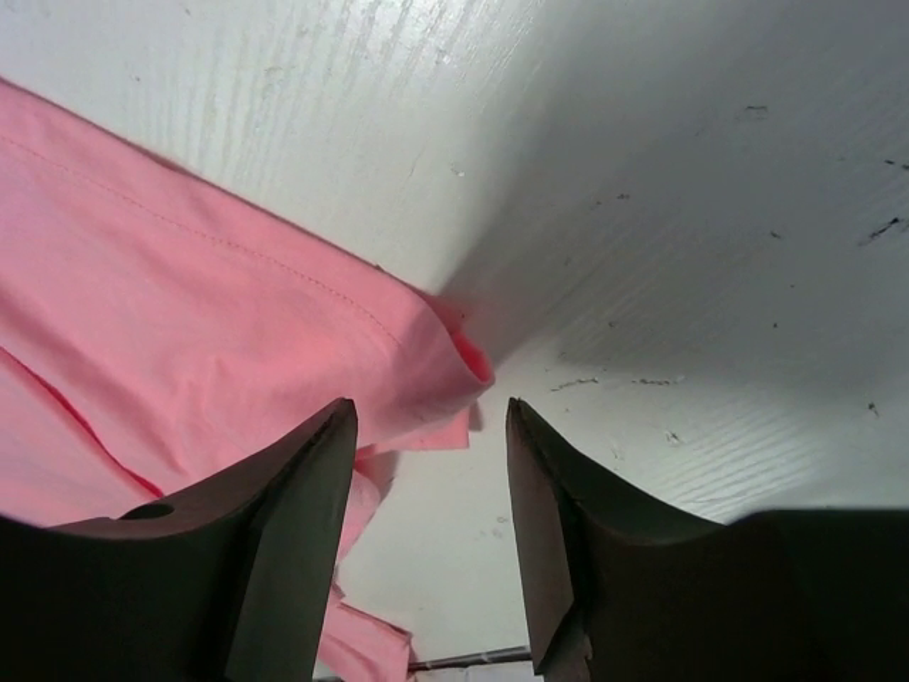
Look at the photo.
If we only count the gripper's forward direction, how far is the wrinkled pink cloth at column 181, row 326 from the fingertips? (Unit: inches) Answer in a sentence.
Depth-wise, along the approach, the wrinkled pink cloth at column 181, row 326 lies in front of the fingers by 2 in.
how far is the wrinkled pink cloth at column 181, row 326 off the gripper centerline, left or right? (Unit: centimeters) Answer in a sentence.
The left-right offset of the wrinkled pink cloth at column 181, row 326 with respect to the end effector is 9 cm to the left.
